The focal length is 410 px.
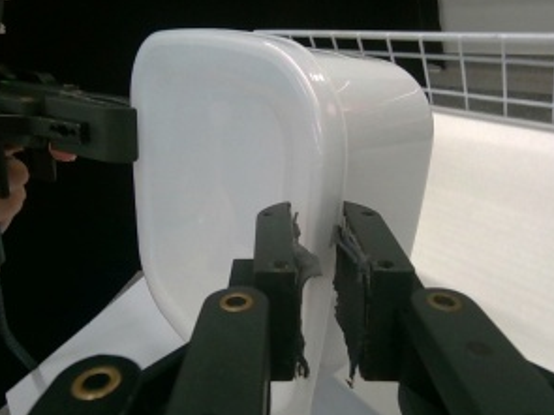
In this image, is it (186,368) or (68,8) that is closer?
(186,368)

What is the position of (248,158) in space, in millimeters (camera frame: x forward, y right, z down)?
(140, -10, -17)

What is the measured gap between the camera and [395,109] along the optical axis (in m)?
0.14

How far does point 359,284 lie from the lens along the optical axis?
0.255 feet

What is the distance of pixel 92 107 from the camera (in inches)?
6.38

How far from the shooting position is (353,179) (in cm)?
13.1

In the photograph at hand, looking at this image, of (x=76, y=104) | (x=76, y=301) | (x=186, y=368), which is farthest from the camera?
(x=76, y=301)

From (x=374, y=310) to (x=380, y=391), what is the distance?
1.010 feet

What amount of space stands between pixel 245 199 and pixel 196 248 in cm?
4.7

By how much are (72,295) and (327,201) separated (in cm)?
125.1

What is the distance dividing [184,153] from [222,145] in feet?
0.09

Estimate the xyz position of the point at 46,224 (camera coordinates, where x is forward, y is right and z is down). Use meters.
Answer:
(1.053, -0.596, 0.044)

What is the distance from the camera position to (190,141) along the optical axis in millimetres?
169

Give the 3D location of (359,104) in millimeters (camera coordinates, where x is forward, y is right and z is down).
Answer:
(129, 26, -33)

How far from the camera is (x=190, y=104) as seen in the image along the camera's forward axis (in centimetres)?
16.3

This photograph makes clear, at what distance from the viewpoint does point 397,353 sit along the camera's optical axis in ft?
0.24

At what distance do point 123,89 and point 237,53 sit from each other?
101.3 centimetres

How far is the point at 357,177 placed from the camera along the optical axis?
132 mm

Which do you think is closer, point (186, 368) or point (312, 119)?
point (186, 368)

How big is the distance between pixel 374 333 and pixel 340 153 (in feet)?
0.15

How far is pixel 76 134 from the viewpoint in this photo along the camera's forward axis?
0.17 m

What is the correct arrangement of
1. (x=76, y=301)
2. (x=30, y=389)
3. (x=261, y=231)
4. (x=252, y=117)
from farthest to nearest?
1. (x=76, y=301)
2. (x=30, y=389)
3. (x=252, y=117)
4. (x=261, y=231)

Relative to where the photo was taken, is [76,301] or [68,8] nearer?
[68,8]
